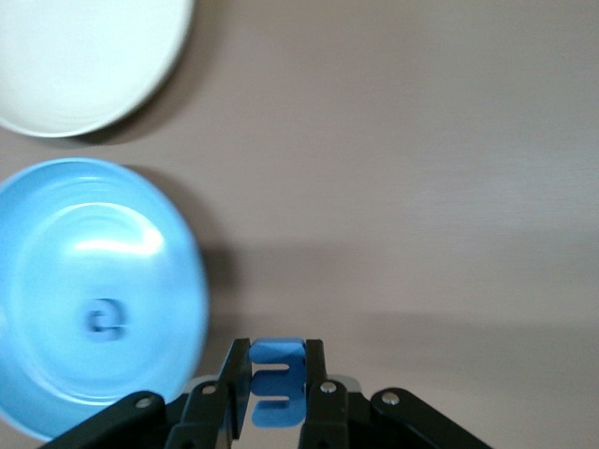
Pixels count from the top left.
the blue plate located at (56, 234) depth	277 millimeters
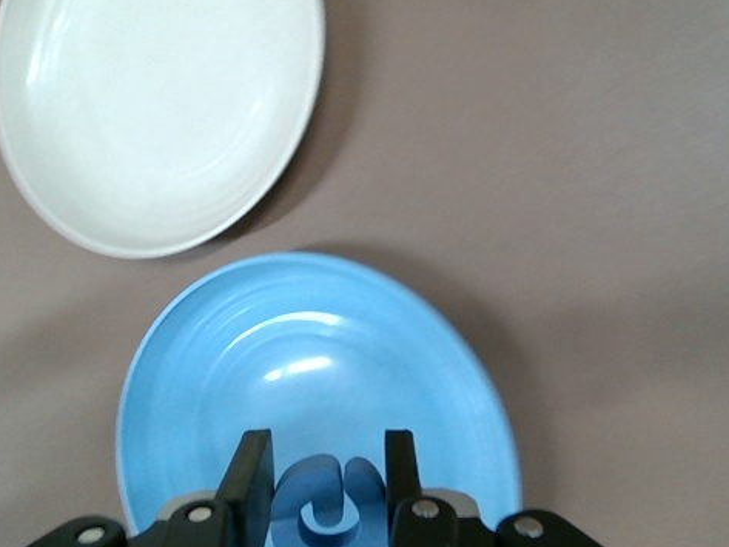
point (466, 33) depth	262 millimeters
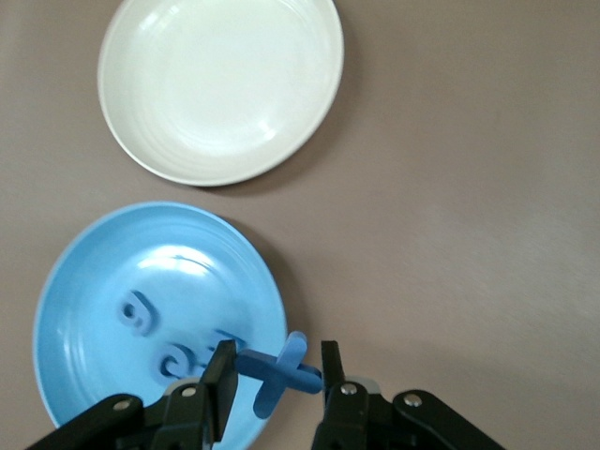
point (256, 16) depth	302 millimeters
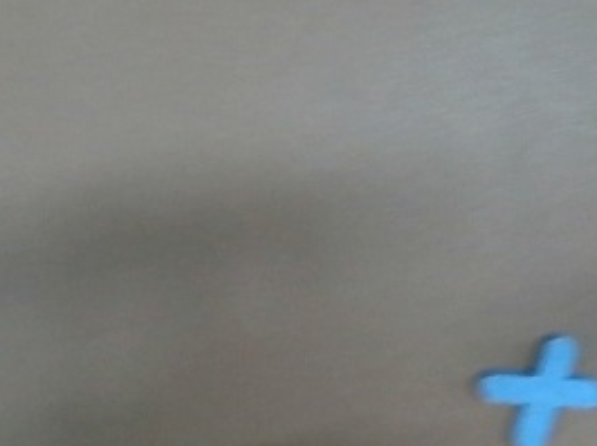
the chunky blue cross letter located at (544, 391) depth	267 millimeters
